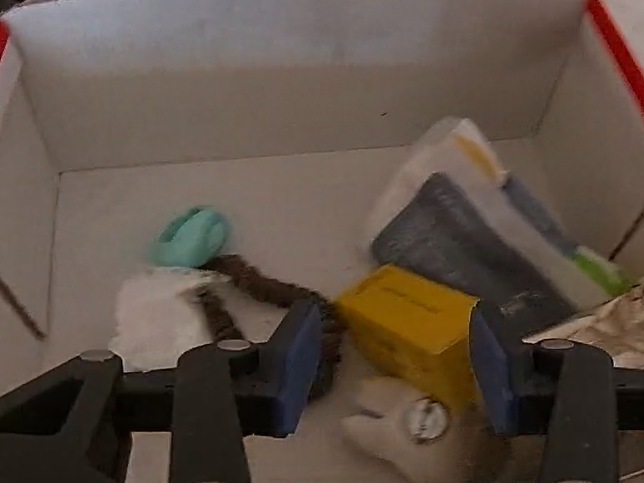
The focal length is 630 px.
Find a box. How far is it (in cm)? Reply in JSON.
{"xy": [408, 323], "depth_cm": 22.7}
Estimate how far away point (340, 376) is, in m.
0.256
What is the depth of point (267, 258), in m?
0.293
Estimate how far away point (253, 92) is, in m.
0.293
